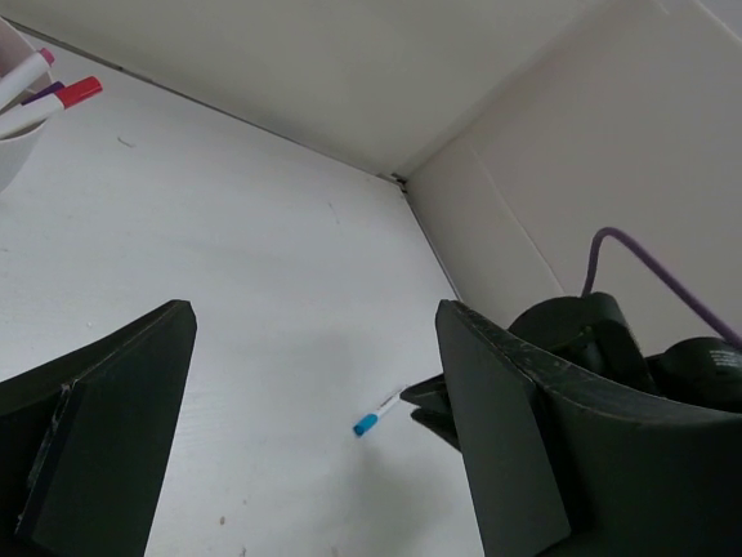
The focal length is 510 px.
The pen at x=18, y=117: still ahead of the fingertips after they advance 12 inches in the direction they face?
no
Horizontally speaking, is the pen at x=18, y=117 right of the tool tip?
no
